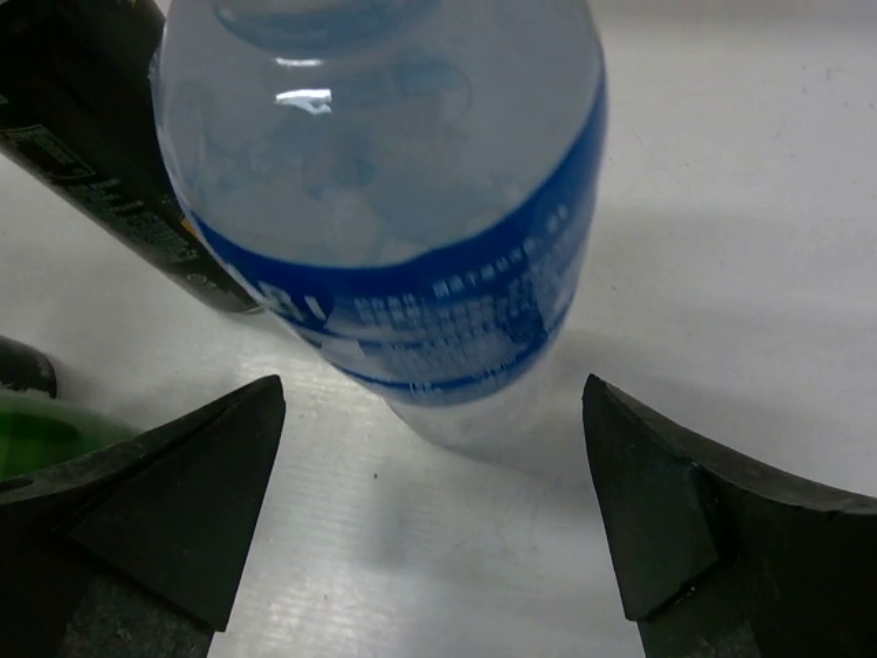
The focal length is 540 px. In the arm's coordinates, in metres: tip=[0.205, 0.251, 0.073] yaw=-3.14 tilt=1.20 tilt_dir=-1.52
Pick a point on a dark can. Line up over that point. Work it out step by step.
Dark can: pixel (96, 151)
Spot straight below the gripper: (430, 393)
Error right in the image ≈ -0.079 m
Error up in the image ≈ 0.055 m
Image right, in the arm's axes = (cos(yaw), sin(yaw)) = (cos(-3.14), sin(-3.14)) = (-1.000, -0.002)
Image up, in the arm's axes = (-sin(yaw), cos(yaw)) = (0.002, -1.000)
Move = error right · image right + error up · image up = -0.079 · (-1.000, -0.002) + 0.055 · (0.002, -1.000) = (0.079, -0.055) m
Target = tip + move = (0.205, 0.251) + (0.079, -0.055) = (0.284, 0.196) m
Length of the move = √(0.079² + (-0.055)²) = 0.096 m
Lined up before the move (within 0.02 m)? 0.096 ≥ 0.02, so no
